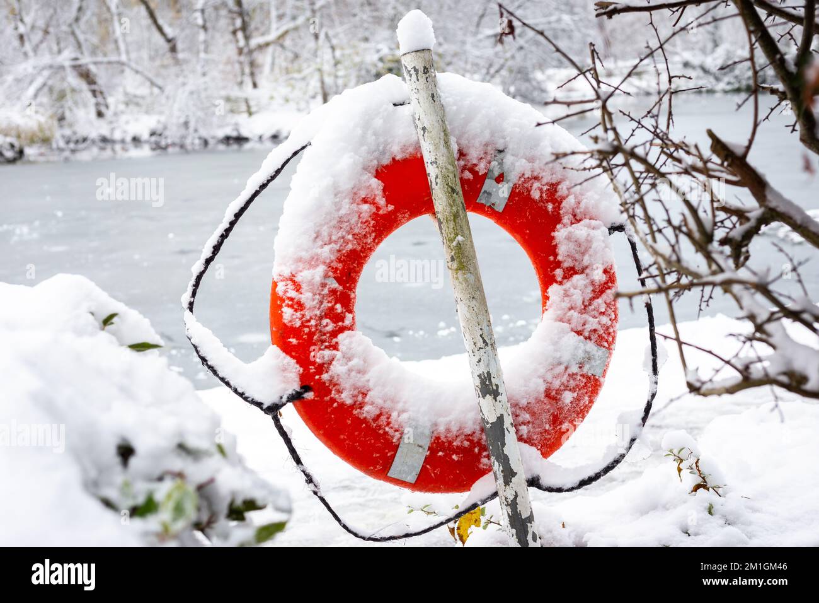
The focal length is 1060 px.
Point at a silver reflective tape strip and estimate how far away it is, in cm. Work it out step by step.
Position in the image: (493, 187)
Endpoints: (493, 209), (498, 151)
Span in the image = √((498 - 493)² + (209 - 151)²) = 58 px
Physical span ≈ 11.4 cm
Depth = focal length · physical span / span in the image = 1060 · 11.4 / 58 = 208.3 cm
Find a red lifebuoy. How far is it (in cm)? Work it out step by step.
Position in the image: (339, 308)
Endpoints: (314, 431), (607, 225)
Span in the image = √((607 - 314)² + (431 - 225)²) = 358 px
Physical span ≈ 70.3 cm
Depth = focal length · physical span / span in the image = 1060 · 70.3 / 358 = 208.2 cm
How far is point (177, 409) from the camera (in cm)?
158.1
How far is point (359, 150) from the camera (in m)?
2.019
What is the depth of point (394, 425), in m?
2.060
